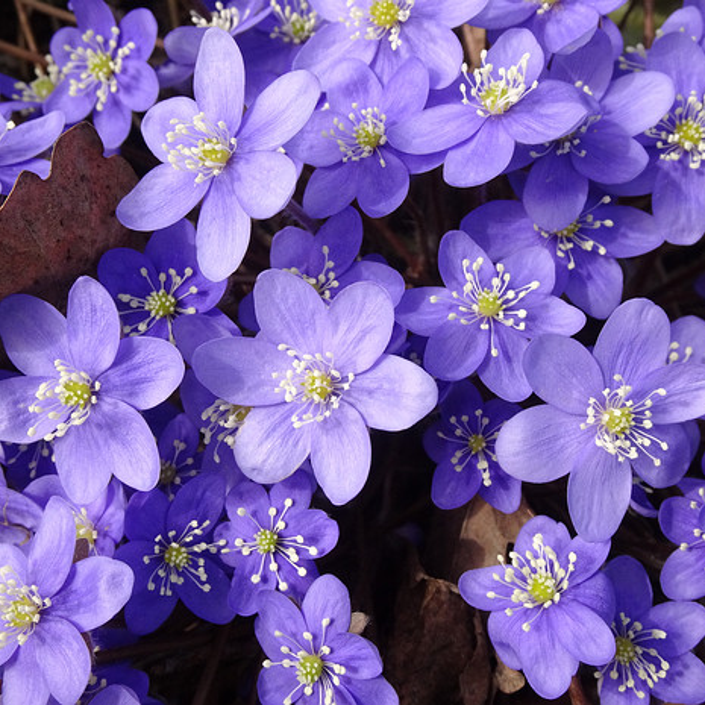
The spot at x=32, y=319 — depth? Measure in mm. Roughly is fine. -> around 132 millimeters
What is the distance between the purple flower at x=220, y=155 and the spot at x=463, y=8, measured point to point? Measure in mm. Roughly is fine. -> around 33 millimeters
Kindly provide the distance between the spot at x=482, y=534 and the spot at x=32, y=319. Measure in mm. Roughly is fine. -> around 58 millimeters
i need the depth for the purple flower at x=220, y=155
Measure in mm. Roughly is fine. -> around 134 millimeters
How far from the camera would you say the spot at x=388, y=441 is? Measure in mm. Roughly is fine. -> around 153 millimeters
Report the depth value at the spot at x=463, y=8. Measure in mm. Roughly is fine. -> around 138 millimeters
